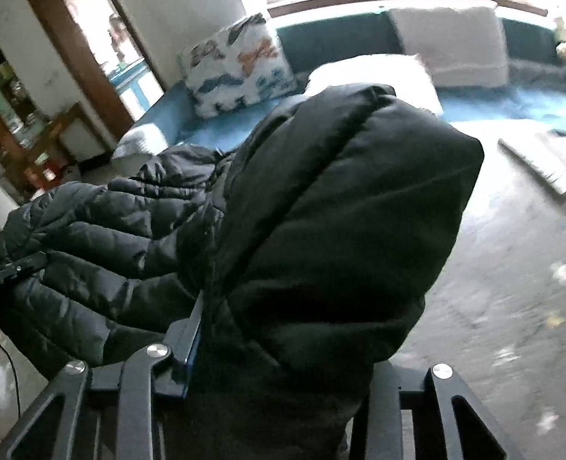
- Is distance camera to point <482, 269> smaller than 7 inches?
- No
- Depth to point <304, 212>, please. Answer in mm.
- Roughly 90 millimetres
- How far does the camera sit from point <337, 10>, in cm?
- Roughly 101.7 centimetres
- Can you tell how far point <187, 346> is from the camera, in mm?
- Roughly 85 millimetres
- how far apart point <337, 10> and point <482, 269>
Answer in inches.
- Roughly 52.9 inches
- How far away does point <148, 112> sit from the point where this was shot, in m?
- Roughly 1.124 metres
